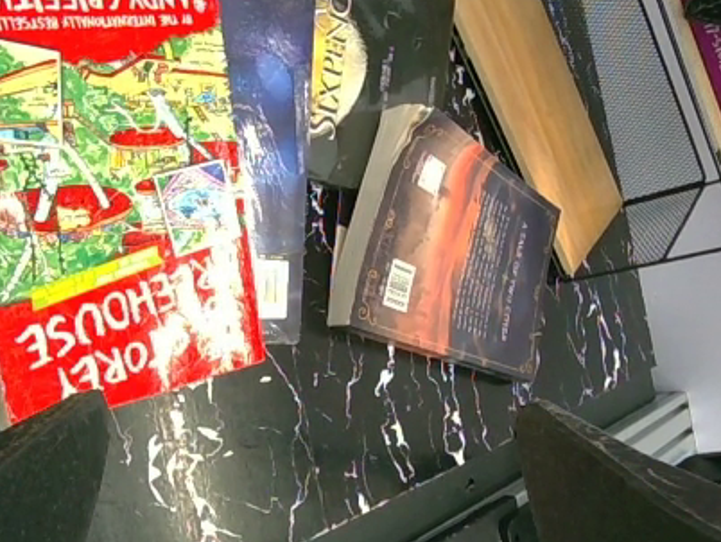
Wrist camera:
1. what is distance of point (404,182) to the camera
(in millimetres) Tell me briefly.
Close to 446 mm.
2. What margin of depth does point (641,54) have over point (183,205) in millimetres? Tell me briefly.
It's 456 mm farther away.
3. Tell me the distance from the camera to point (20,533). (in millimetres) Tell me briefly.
About 99 mm from the camera.
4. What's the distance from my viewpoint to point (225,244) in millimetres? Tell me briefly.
Somewhere near 337 mm.
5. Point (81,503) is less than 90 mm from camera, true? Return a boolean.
False
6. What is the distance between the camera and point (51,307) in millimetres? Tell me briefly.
It's 276 mm away.
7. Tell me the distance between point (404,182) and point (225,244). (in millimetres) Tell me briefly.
It's about 149 mm.
